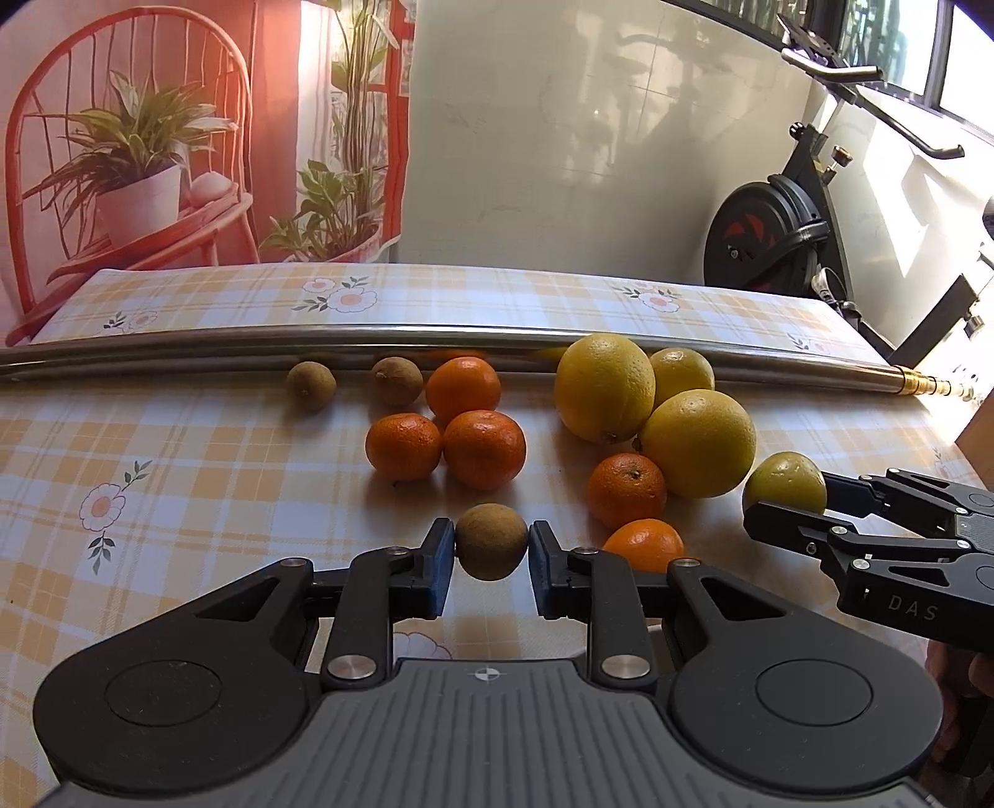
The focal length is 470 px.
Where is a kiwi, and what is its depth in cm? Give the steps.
Location: (491, 534)
Edge pixels: (491, 503), (491, 580)
Apparent span = 580 − 503 = 77 px
Real span ≈ 2.5 cm
Depth = focal length × real span ÷ apparent span = 470 × 2.5 ÷ 77 = 15.3 cm
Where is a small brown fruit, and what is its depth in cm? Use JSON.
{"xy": [312, 385], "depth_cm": 23.3}
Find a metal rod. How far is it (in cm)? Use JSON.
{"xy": [246, 346], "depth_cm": 24.8}
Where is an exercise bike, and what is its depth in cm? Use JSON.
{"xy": [775, 237], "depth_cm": 96.9}
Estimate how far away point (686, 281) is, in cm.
149.2
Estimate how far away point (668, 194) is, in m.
1.28
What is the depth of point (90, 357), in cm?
22.7
